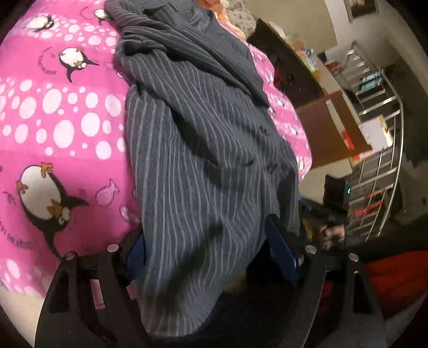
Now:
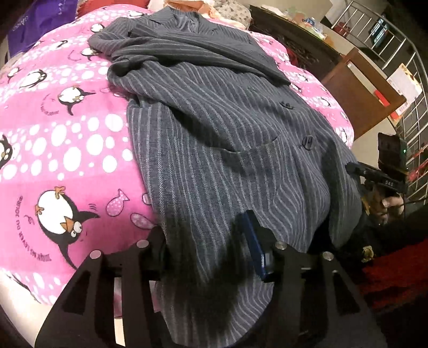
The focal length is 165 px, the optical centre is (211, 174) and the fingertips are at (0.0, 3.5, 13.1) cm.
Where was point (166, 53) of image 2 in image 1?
[177, 48]
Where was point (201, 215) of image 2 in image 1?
[183, 216]
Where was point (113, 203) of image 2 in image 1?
[103, 192]
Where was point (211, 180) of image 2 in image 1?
[196, 187]
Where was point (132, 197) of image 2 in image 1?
[122, 190]
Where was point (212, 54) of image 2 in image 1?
[214, 63]
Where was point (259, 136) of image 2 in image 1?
[239, 156]
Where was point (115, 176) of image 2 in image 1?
[108, 164]
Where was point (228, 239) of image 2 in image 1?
[201, 240]
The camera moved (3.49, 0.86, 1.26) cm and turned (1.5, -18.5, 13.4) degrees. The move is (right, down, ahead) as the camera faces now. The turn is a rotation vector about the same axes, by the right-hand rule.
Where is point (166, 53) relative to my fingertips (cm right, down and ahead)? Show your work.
Same point in image 1: (177, 48)
Lens distortion: too large to triangulate
Depth by eye ≈ 18.2 cm
Right of the camera ≈ -6.5 cm
Down from the camera ≈ -17.3 cm
From the fingertips = (right, down, depth) - fingertips = (-6.5, -17.3, 18.2) - (0.0, 3.5, 13.1) = (-6.5, -20.8, 5.1) cm
Is that point where the fingertips would close? no
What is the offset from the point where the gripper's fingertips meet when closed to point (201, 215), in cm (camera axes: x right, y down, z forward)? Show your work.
Same point in image 1: (183, 216)
Lens distortion: small
Corrected for the turn = (183, 216) rotated by (-1.5, 18.5, -13.4) degrees = (247, 220)
Shift in x = 247 - 201 = 46 px
Pixels from centre = 247 - 211 = 36 px
Depth = (focal length × move right - pixels from centre × move ahead) / shift = (165 × 3.49 - 36 × 1.26) / 46 = (575.85 - 45.36) / 46 = 530.49 / 46 = 11.5 cm
Right of the camera = (x - centre x) × depth / focal length = (201 - 211) × 11.5 / 165 = -0.7 cm
Down from the camera = (y - centre y) × depth / focal length = (215 - 174) × 11.5 / 165 = 2.9 cm
From the fingertips = (right, down, depth) - fingertips = (-0.7, 2.9, 11.5) - (0.0, 3.5, 13.1) = (-0.7, -0.6, -1.6) cm
Is that point where the fingertips would close? yes
